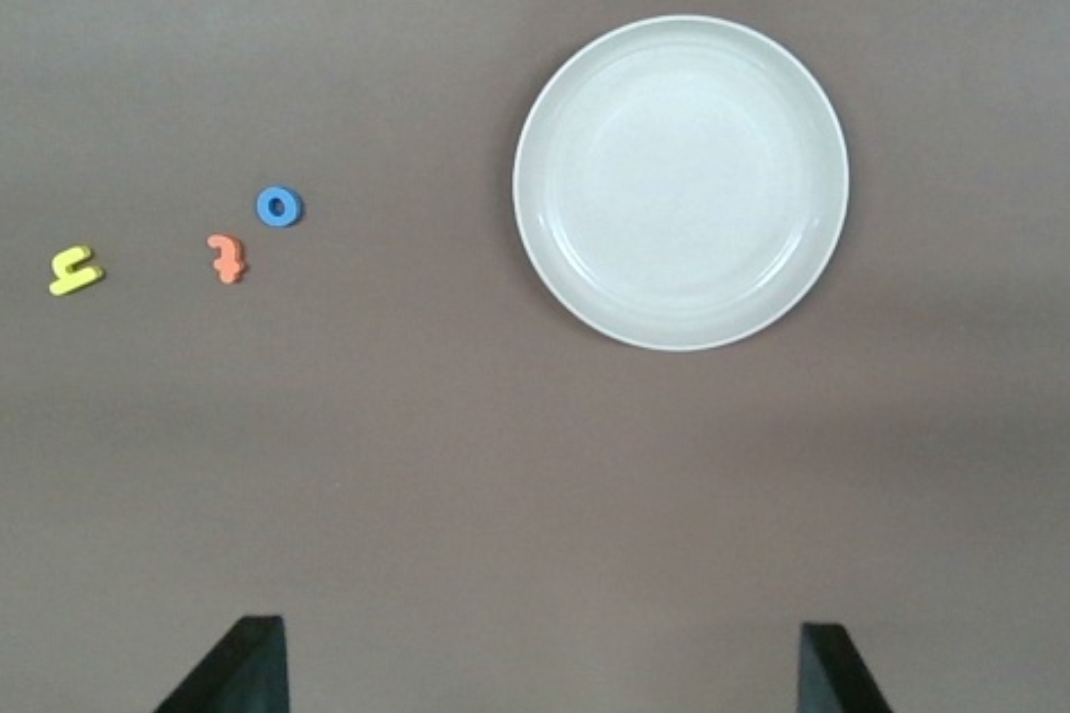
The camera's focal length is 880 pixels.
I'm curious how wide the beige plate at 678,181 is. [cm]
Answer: 20.1 cm.
